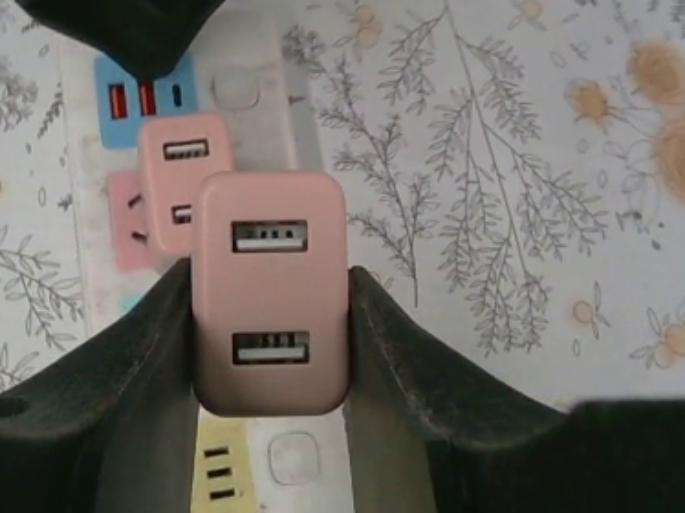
Operator: Which is the closer of the two, the pink plug at pixel (268,231) or the yellow socket at pixel (218,466)?
[A] the pink plug
[B] the yellow socket
Robot: A
Operator: Depth reading at the spot at pixel (674,88)?
[A] 1.823 meters
[B] 1.027 meters
[C] 0.326 meters
[D] 0.578 meters
Robot: C
Operator: How much distance lies between the yellow socket at pixel (218,466) and the spot at pixel (607,90), point to point?
[A] 0.225 meters
[B] 0.108 meters
Robot: A
Operator: closer to camera: the spot at pixel (264,429) or the spot at pixel (495,394)?
[A] the spot at pixel (264,429)
[B] the spot at pixel (495,394)
Robot: B
